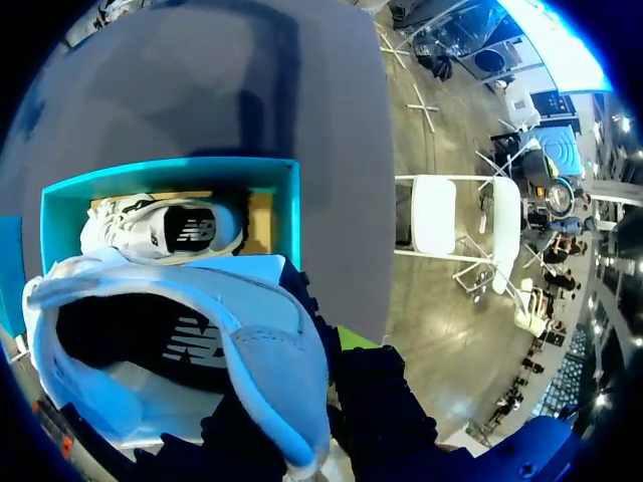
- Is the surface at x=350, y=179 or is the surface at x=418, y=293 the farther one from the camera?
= surface at x=418, y=293
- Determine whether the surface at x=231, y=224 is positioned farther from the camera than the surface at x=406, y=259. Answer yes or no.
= no
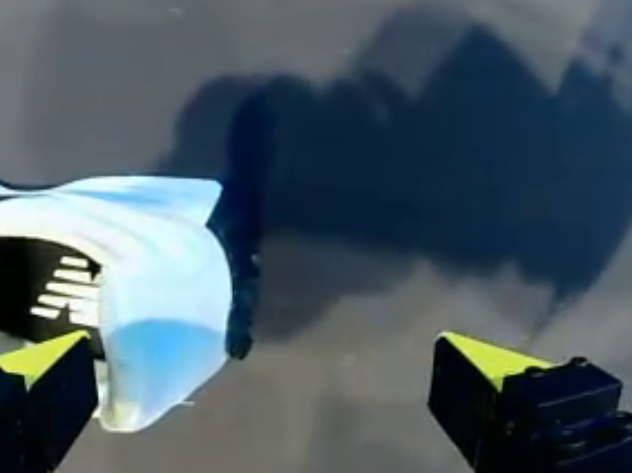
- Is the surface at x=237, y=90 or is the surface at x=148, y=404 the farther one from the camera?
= surface at x=237, y=90
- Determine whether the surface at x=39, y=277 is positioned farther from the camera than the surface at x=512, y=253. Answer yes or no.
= no
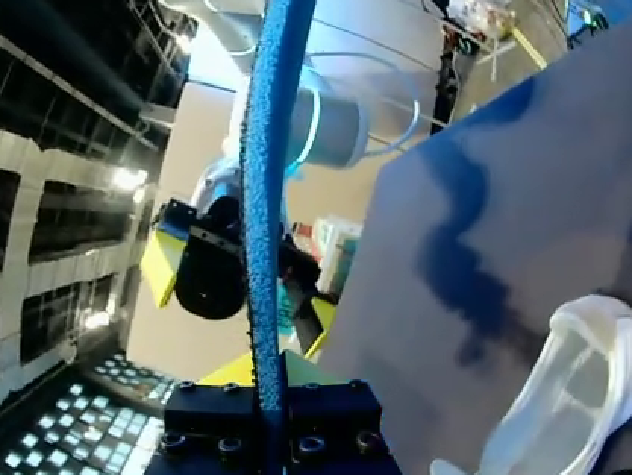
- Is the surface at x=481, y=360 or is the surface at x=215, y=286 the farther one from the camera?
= surface at x=481, y=360
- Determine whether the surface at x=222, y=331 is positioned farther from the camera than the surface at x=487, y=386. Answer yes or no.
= yes
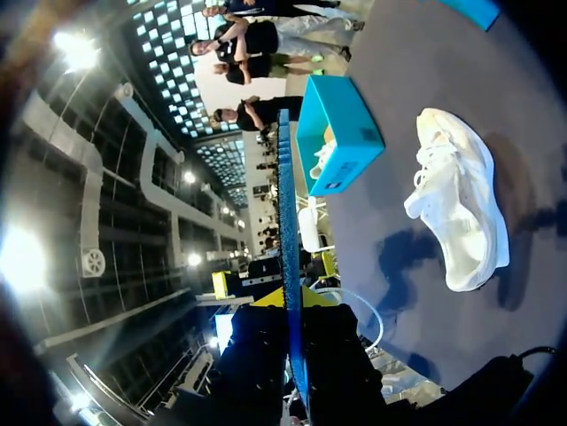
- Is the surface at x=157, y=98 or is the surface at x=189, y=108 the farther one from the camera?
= surface at x=189, y=108
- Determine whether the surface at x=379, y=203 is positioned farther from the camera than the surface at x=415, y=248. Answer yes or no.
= yes
